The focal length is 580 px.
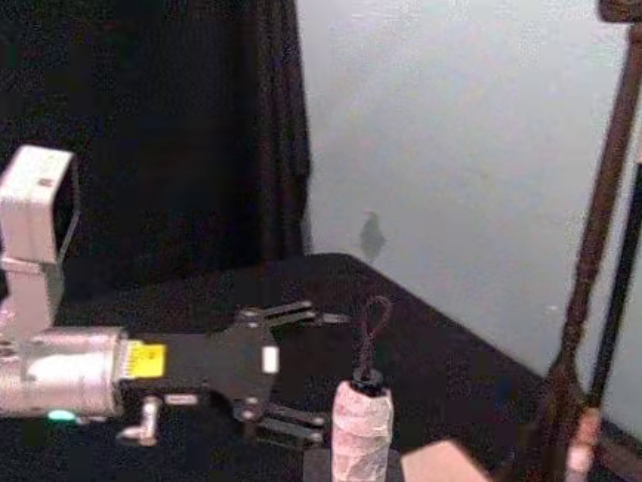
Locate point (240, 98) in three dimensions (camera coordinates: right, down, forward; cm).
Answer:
(-12.7, -22.4, 93.7)

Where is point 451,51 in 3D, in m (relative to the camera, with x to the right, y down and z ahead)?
(0.138, -0.199, 0.624)

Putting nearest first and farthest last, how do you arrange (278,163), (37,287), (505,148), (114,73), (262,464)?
(37,287)
(262,464)
(505,148)
(114,73)
(278,163)

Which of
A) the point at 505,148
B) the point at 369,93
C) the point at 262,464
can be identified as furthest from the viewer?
the point at 369,93

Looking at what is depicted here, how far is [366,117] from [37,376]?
57.0cm

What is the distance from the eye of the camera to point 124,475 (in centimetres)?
45.9

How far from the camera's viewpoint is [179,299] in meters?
0.78

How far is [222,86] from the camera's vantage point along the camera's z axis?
0.92 m

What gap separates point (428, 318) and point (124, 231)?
0.48 meters

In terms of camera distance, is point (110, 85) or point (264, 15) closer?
point (110, 85)

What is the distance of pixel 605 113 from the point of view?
1.557 feet

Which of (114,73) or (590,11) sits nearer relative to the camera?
(590,11)

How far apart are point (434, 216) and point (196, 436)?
376mm

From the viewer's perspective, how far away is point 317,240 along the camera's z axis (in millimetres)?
1007

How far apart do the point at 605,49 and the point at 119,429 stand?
0.52m

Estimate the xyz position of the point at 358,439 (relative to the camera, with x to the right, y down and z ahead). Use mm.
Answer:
(8, 43, 124)

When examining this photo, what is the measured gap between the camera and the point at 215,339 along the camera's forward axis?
380mm

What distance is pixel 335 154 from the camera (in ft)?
2.93

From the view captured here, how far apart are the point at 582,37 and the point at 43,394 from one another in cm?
47.9

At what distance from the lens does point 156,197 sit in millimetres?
904

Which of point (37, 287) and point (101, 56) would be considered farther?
point (101, 56)

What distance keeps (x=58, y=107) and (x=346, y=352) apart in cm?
52.1

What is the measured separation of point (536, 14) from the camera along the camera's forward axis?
0.52 meters
